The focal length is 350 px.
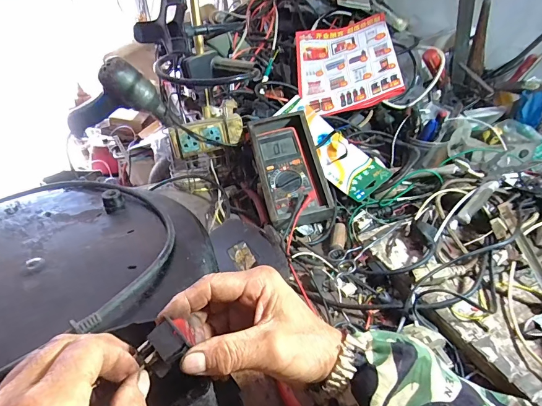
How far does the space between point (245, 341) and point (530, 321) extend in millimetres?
339

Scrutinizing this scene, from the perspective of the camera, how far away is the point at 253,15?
3.440ft

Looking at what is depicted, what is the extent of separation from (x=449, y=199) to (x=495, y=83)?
0.437m

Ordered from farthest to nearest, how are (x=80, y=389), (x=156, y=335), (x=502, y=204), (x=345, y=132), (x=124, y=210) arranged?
1. (x=345, y=132)
2. (x=502, y=204)
3. (x=124, y=210)
4. (x=156, y=335)
5. (x=80, y=389)

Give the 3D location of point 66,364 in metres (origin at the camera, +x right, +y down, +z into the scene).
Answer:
(-0.108, 0.085, 0.184)

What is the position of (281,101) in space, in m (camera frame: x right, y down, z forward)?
(0.023, -0.227, 0.775)

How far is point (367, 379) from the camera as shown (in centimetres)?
24.9

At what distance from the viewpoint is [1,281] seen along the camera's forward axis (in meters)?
0.326

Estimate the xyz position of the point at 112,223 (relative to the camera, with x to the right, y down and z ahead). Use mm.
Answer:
(-185, 23, 405)

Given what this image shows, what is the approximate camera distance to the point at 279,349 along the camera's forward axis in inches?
9.35

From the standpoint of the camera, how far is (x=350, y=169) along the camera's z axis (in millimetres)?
639

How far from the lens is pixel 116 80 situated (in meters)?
0.579

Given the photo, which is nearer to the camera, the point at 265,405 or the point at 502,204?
the point at 265,405

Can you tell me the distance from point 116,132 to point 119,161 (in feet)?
0.643

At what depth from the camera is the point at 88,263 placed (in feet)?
1.146

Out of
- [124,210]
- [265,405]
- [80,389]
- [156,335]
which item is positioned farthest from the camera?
[124,210]

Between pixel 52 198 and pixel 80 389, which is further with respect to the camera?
pixel 52 198

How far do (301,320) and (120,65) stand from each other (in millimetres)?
513

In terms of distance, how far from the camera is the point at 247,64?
0.571 metres

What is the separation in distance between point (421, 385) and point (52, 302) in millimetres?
312

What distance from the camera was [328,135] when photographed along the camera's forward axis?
0.675m

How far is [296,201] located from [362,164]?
0.162 m

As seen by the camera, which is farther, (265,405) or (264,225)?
(264,225)
